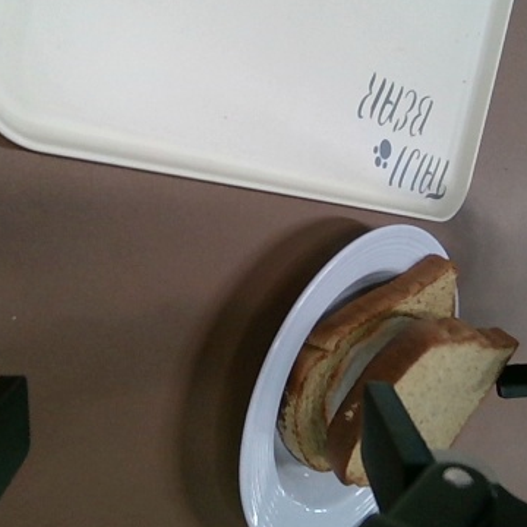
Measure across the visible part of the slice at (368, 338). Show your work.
True span ≈ 15.3 cm
Edge pixels: (285, 444), (435, 254)
Span in the image = sqrt((435 - 285)^2 + (444 - 254)^2) = 242 px
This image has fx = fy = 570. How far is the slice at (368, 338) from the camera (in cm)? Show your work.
Distance from the camera = focal length * true span / span in the image = 570 * 15.3 / 242 = 36.0 cm
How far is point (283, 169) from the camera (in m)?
0.315
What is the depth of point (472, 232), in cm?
48.5
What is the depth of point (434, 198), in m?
0.430
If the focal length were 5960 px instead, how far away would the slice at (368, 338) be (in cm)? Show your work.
Distance from the camera = focal length * true span / span in the image = 5960 * 15.3 / 242 = 376.8 cm
